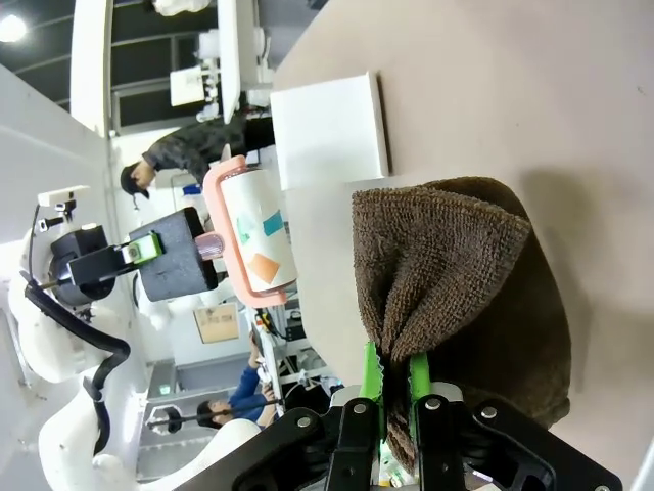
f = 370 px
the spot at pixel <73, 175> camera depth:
3.52 m
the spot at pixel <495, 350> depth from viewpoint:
0.15 m
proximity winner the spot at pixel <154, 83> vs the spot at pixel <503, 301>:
The spot at pixel <503, 301>
